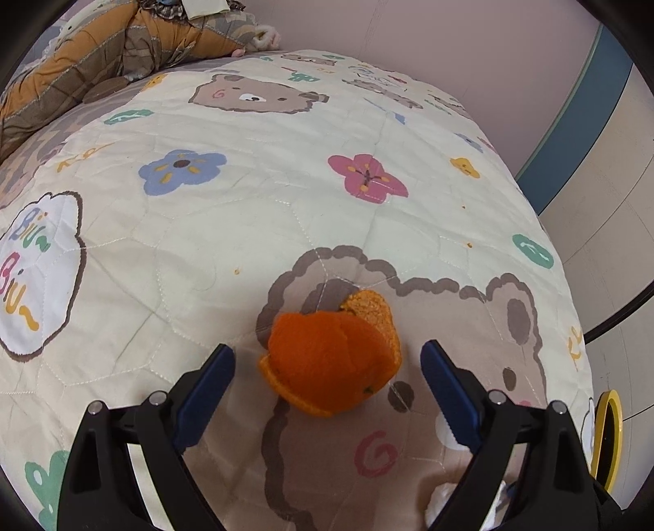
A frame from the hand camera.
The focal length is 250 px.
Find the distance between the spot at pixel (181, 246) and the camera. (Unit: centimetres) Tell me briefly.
Depth: 13.7 cm.
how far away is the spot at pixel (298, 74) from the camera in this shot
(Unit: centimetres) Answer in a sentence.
The depth is 44.0 cm.
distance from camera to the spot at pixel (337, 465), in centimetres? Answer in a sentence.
Its depth is about 9.3 cm.
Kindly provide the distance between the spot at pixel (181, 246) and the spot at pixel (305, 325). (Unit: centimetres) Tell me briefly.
Somewhere around 9.7 cm.
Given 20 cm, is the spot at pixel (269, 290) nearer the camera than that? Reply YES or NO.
YES.
